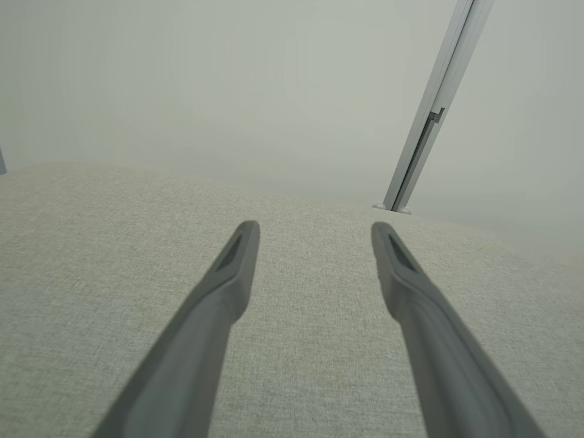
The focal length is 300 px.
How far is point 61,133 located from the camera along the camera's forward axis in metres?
0.755

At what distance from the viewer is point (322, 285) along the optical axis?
0.277 m

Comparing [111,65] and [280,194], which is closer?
[280,194]

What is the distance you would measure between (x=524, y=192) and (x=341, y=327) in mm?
764

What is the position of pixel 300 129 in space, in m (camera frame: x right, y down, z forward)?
(0.022, -0.209, 0.692)

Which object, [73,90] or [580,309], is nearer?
[580,309]

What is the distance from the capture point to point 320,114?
0.671 meters

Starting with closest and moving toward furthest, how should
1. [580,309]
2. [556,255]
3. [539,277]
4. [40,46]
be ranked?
[580,309], [539,277], [556,255], [40,46]

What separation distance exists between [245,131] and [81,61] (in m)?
0.370

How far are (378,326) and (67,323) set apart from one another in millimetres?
225

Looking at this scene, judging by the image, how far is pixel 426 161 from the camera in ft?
2.316

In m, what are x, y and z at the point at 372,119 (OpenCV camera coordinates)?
(0.186, -0.230, 0.666)

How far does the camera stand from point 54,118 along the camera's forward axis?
2.417 ft

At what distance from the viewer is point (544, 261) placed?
380 millimetres

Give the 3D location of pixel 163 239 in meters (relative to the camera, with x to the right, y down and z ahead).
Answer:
(-0.123, 0.019, 0.306)

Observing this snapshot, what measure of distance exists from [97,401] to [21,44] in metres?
0.823

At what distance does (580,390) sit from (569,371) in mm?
16

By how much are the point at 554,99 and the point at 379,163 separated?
422mm

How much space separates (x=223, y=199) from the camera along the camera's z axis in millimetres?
404

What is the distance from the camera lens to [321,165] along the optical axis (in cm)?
73.0

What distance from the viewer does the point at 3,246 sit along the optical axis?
0.892 ft

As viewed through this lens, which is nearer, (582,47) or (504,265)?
(504,265)

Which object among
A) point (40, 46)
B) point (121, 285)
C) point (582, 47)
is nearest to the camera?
point (121, 285)
